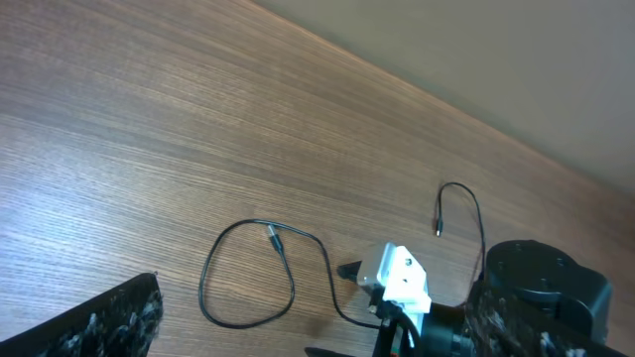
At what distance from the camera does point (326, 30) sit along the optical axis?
48.5 cm

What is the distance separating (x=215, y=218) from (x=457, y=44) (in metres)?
0.414

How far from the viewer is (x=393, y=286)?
0.249m

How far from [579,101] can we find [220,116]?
0.562m

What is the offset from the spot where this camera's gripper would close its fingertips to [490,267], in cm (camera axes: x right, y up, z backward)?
(12.5, -3.0, -13.5)

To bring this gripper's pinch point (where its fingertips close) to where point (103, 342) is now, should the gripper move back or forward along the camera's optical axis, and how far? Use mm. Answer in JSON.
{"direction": "back", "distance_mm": 24}

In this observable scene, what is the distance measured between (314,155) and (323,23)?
20.9cm

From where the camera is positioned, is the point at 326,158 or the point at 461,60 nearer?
the point at 326,158

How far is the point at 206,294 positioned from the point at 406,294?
0.196 m

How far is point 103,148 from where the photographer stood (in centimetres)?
32.3

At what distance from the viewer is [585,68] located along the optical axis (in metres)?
0.462

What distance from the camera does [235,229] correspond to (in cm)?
35.3

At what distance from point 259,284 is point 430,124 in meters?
0.368

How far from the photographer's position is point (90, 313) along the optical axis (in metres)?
0.067

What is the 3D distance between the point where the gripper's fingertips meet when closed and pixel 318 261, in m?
0.293

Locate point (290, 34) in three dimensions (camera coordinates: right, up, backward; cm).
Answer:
(-4.0, 21.0, -46.3)

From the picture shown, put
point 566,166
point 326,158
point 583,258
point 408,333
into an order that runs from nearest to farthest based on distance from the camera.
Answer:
point 408,333 < point 326,158 < point 583,258 < point 566,166

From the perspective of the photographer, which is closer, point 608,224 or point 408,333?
point 408,333

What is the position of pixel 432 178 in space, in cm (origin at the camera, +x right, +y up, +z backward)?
(17.6, 0.2, -49.6)

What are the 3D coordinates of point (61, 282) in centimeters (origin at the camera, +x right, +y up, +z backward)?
(-22.5, -9.0, -27.9)

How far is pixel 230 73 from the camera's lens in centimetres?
40.6

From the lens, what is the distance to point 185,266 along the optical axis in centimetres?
32.2

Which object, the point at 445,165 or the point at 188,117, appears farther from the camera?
the point at 445,165

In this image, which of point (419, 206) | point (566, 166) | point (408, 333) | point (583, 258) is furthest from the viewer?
point (566, 166)

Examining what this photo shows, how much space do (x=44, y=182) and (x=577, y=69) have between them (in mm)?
678

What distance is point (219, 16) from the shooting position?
0.424 metres

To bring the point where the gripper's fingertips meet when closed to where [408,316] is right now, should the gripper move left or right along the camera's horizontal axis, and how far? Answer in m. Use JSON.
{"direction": "right", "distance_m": 0.077}
